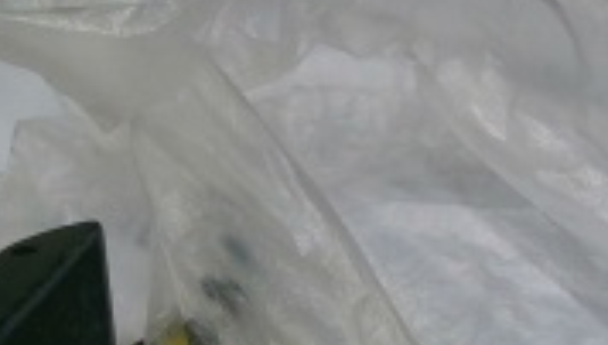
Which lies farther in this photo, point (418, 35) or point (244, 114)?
point (418, 35)

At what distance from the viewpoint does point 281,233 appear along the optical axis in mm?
190

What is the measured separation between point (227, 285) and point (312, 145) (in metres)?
0.111

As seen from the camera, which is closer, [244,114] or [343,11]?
[244,114]

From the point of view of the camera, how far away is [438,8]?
0.257 meters

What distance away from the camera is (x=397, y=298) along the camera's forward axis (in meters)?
0.253

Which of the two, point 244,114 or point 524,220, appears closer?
point 244,114

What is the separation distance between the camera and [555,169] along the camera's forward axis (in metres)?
0.238

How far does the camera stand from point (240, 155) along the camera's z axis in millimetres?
204

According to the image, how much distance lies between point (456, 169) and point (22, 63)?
0.580 ft

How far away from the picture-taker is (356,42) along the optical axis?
27.4cm

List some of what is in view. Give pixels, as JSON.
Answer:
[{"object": "plastic bag", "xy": [520, 203]}]

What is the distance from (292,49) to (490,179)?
9.8 centimetres

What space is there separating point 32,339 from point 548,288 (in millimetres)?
221

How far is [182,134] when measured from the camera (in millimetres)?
217

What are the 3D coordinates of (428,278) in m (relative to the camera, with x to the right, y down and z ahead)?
(0.045, 0.038, 0.262)

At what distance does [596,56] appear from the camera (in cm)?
21.1

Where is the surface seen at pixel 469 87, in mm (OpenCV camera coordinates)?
(59, -30, 260)
